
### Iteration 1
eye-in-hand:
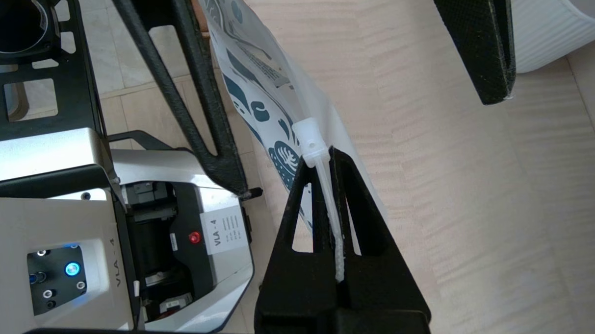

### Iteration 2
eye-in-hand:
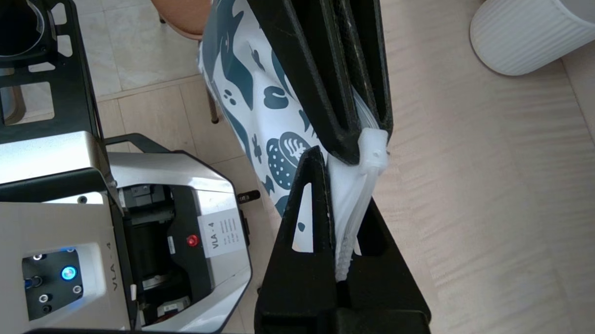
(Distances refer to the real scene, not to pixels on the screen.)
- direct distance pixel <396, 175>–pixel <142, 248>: 0.758 metres
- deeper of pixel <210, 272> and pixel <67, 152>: pixel <210, 272>
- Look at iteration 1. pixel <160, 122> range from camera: 1.152 metres
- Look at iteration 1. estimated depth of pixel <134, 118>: 1.149 metres
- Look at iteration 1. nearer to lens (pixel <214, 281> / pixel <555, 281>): pixel <555, 281>
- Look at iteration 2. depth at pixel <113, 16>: 1.244 metres
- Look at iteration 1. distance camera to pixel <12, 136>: 0.424 metres
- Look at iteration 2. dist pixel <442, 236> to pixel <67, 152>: 0.476 metres
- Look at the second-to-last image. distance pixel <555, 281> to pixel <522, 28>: 0.237 metres
